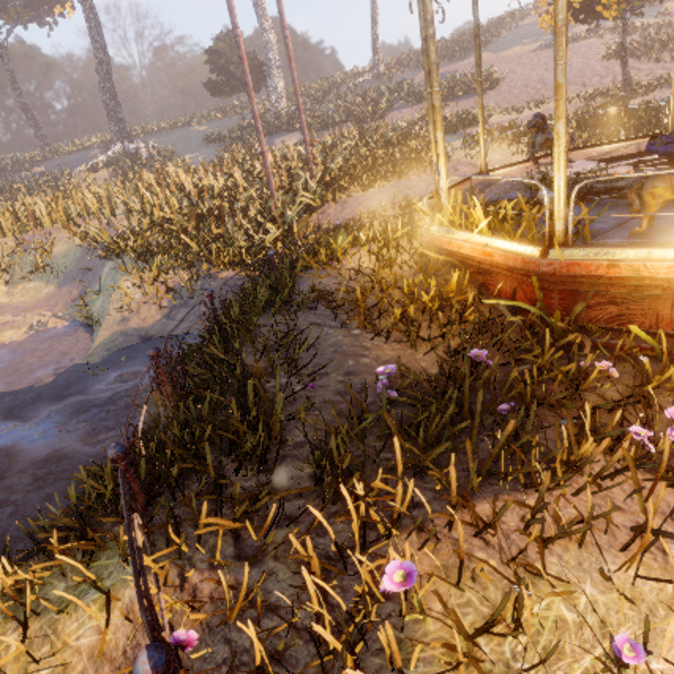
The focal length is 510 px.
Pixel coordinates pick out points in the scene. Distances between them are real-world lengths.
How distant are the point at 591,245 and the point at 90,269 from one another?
13.0 meters

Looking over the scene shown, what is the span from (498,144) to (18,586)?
610 inches

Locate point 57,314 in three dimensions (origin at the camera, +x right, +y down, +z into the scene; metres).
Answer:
(-7.28, -0.57, 12.79)

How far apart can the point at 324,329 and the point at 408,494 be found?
147 inches

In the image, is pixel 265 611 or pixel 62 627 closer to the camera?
pixel 265 611

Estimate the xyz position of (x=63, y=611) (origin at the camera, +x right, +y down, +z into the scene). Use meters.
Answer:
(-2.00, 2.00, 3.58)

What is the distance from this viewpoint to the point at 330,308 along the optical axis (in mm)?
6912

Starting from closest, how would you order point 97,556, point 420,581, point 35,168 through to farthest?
1. point 420,581
2. point 97,556
3. point 35,168

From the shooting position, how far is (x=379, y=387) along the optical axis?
4.78 meters

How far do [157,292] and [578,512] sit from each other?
9.54m

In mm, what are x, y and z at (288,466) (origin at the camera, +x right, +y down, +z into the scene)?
(-422, 1089, 4214)

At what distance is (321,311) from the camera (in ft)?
23.4

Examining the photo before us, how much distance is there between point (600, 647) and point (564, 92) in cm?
426

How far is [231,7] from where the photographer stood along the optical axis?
36.3 feet

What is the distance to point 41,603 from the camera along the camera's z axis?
3759 millimetres

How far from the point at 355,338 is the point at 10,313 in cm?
1129

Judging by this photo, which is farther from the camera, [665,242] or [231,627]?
[665,242]

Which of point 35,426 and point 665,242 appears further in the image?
point 35,426

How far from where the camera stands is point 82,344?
10.7 metres

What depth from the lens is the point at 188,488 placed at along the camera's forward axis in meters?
4.31

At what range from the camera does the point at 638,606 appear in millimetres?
2532

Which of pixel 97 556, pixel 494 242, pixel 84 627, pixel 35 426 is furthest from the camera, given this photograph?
pixel 35 426

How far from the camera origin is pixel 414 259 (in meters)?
7.30
